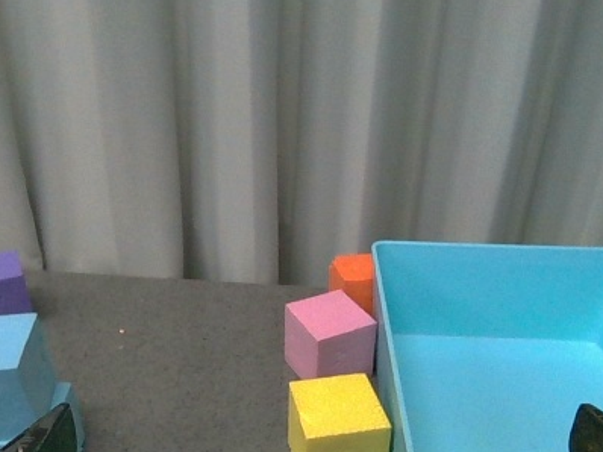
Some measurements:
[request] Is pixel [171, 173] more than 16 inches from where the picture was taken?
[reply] Yes.
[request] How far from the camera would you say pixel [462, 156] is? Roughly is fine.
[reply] I'd estimate 26 inches.
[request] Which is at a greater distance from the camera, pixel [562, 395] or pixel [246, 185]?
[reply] The more distant is pixel [246, 185].
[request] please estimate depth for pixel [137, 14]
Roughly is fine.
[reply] Estimated at 23 inches.
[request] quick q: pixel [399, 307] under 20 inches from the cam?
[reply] No.
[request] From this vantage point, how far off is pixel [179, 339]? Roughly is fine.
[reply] Approximately 23 inches.
